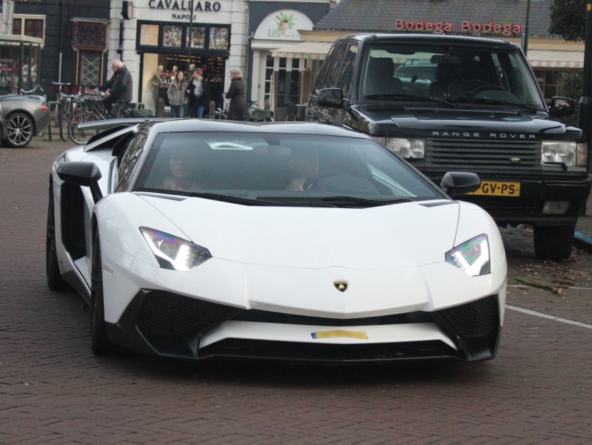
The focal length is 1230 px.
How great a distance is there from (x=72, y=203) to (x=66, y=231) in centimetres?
19

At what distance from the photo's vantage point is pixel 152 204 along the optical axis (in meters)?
6.20

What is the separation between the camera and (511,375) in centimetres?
633

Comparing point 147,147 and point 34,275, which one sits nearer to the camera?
point 147,147

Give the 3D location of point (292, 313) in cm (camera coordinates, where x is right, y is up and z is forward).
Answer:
(-2, -41, 560)

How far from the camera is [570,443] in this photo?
505cm

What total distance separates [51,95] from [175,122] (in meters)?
50.3

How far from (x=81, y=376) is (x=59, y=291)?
2.79 meters

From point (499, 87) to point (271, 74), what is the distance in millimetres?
43809

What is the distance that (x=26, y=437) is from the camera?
485cm

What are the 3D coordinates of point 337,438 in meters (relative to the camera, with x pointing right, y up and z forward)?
(0.17, -0.87, 4.98)

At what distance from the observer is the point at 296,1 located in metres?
54.5

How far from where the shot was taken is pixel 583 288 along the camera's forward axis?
988 cm

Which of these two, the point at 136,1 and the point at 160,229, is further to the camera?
the point at 136,1

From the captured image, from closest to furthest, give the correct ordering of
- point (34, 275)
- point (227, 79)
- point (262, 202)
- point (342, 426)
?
point (342, 426) < point (262, 202) < point (34, 275) < point (227, 79)

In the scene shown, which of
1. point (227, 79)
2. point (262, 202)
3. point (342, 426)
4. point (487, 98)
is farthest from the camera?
point (227, 79)

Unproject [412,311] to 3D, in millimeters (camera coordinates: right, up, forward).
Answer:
(543, -416, 5758)

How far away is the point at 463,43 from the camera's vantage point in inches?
475

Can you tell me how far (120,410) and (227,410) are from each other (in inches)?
18.1

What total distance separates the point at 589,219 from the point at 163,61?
43.5m

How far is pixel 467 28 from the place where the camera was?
148 feet

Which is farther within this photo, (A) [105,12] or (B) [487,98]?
(A) [105,12]

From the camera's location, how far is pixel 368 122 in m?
10.8
